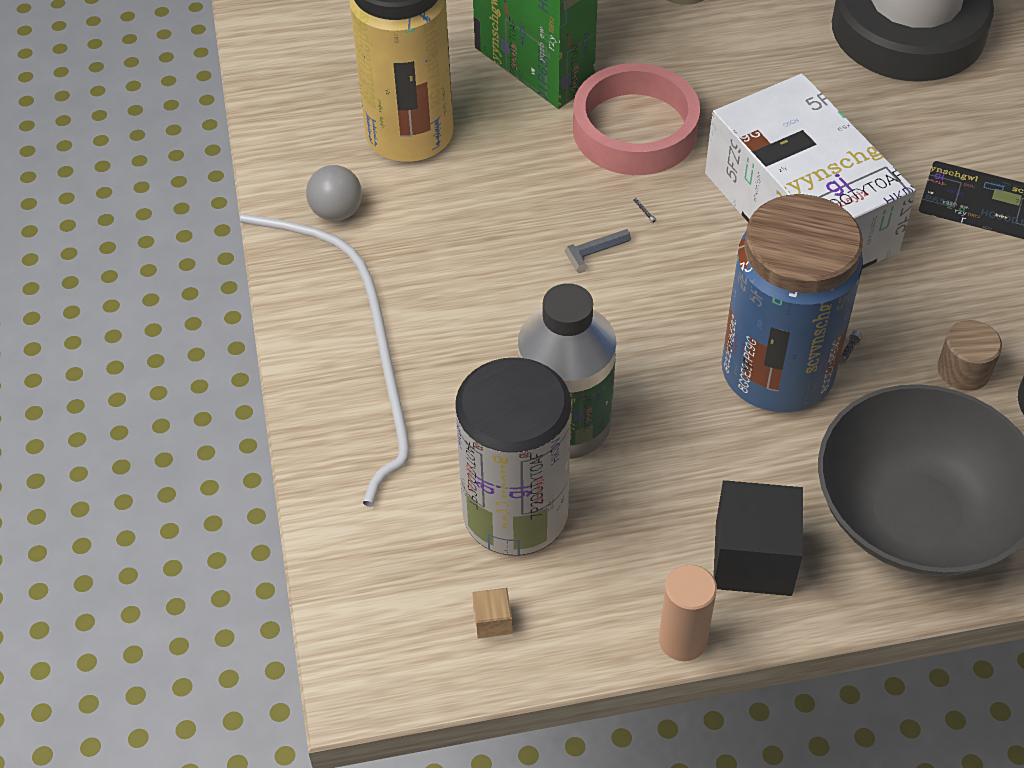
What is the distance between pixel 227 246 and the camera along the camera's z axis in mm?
1966

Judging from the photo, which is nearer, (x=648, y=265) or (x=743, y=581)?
(x=743, y=581)

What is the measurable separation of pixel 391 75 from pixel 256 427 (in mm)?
757

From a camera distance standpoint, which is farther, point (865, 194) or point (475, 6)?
point (475, 6)

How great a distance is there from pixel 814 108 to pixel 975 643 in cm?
38.8

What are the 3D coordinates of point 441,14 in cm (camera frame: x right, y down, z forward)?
(-4.8, -25.2, 110.6)

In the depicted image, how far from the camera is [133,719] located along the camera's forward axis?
160.1 centimetres

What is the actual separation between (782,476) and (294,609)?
31.7cm

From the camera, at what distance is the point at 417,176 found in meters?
1.19

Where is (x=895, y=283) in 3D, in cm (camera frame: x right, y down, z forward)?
(26.6, -7.0, 112.6)

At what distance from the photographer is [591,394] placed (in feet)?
3.26

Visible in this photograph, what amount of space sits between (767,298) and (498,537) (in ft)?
0.71

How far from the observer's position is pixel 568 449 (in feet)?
3.10

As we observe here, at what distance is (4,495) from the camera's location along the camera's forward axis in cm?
175.8

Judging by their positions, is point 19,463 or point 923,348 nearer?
point 923,348

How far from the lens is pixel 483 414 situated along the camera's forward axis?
3.002 feet

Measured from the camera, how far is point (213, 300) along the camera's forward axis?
6.287 feet
